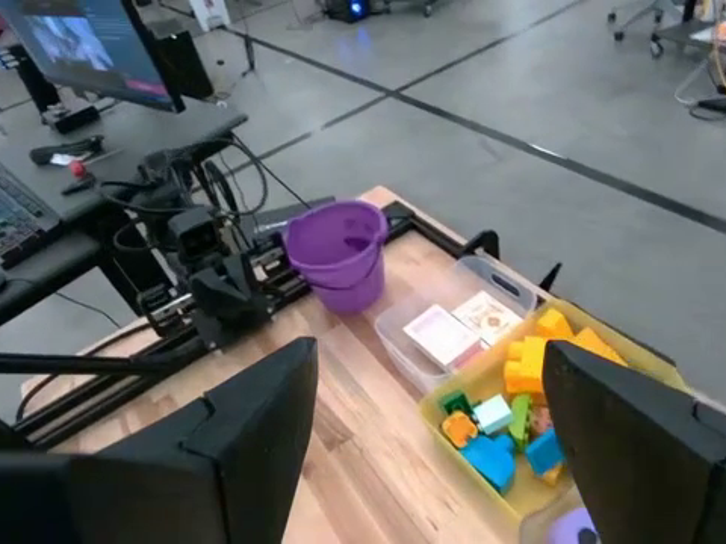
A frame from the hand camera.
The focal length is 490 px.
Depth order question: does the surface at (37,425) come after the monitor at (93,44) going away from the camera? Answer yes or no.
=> No.
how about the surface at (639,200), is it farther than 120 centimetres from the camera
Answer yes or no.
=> Yes.
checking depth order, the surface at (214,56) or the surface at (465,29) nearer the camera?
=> The surface at (465,29).
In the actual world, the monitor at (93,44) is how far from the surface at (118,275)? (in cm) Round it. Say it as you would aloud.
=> Fifty centimetres.
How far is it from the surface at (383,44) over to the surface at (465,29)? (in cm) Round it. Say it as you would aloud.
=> Seventy-four centimetres.
